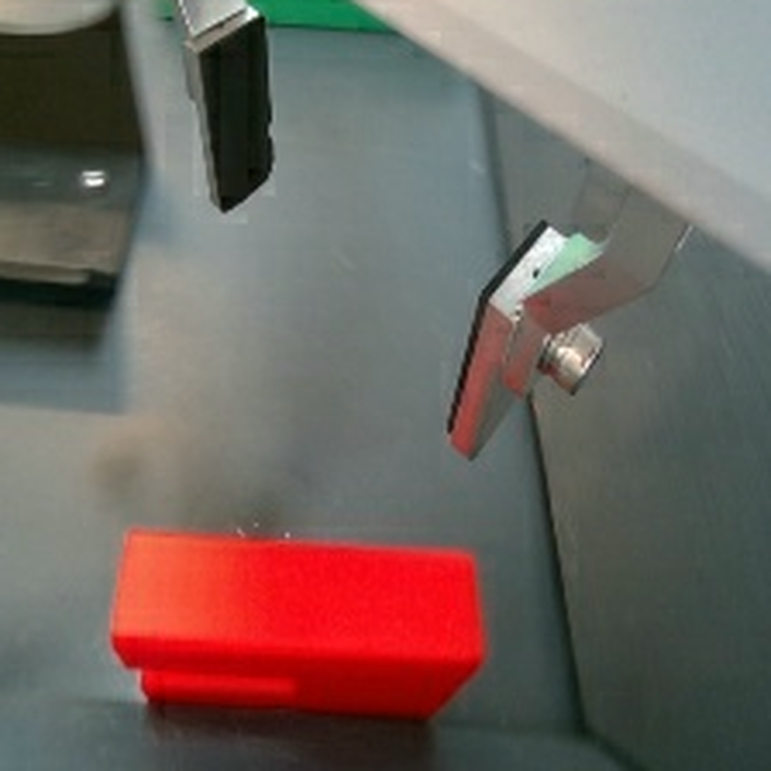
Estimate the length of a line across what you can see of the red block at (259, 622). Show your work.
Physical span ≈ 10.0 cm
Endpoints: (115, 613), (483, 637)
Span in the image = √((483 − 115)² + (637 − 613)²) = 369 px
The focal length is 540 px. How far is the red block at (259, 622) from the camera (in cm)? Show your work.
Depth = focal length × physical span ÷ span in the image = 540 × 10.0 ÷ 369 = 14.6 cm
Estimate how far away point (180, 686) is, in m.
0.17
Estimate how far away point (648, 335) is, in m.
0.22
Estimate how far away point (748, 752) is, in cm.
15.7
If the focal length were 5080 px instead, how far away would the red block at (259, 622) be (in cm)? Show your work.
Depth = focal length × physical span ÷ span in the image = 5080 × 10.0 ÷ 369 = 137.7 cm
